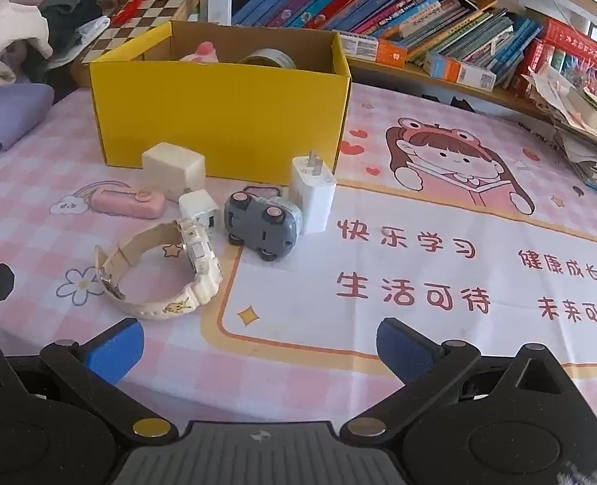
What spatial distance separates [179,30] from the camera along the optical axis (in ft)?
1.401

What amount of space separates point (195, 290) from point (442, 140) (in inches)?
16.75

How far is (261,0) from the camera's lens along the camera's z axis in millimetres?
608

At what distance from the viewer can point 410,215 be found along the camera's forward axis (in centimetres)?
34.8

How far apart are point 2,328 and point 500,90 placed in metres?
0.876

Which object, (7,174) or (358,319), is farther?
(7,174)

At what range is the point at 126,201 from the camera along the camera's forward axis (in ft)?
0.947

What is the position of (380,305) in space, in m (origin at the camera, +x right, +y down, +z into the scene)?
(0.061, 0.046, 0.264)

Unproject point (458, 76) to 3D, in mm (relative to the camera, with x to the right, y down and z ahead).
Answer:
(316, -313, 607)

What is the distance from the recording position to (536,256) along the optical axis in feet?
1.093

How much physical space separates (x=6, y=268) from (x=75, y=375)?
11.7cm

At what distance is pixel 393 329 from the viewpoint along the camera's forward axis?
124mm

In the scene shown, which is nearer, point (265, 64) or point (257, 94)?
point (257, 94)

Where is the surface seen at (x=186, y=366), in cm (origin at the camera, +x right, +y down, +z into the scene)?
(-6.8, 7.7, 20.9)

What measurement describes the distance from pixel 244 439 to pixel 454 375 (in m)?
0.048

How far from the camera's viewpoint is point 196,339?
0.733 ft

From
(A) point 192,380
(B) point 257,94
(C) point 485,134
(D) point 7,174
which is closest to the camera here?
(A) point 192,380

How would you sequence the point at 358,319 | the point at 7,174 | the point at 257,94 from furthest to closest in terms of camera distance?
the point at 7,174, the point at 257,94, the point at 358,319

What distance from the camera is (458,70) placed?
1.966 feet

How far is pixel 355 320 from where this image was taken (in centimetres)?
25.2

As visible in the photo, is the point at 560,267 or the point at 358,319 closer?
the point at 358,319

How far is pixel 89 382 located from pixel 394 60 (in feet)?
2.293
